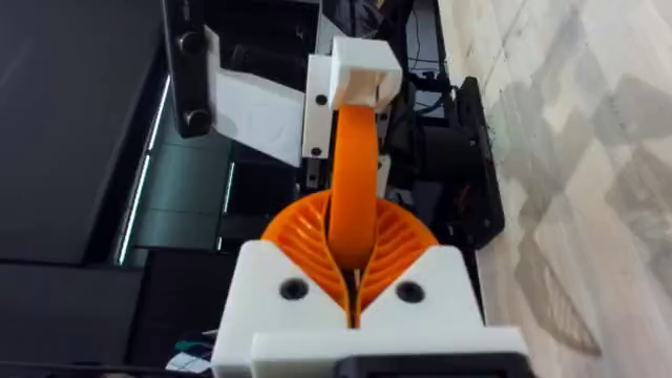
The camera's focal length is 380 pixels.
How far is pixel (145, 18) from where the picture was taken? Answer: Somewhere near 3.040 m.
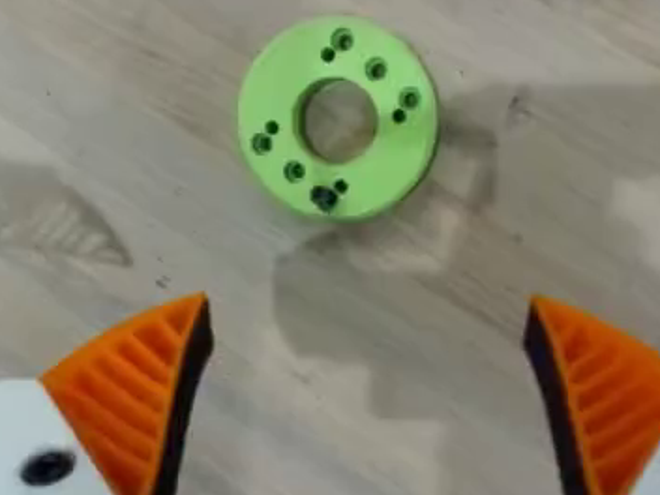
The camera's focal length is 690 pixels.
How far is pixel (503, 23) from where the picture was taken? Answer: Somewhere near 0.304 m.
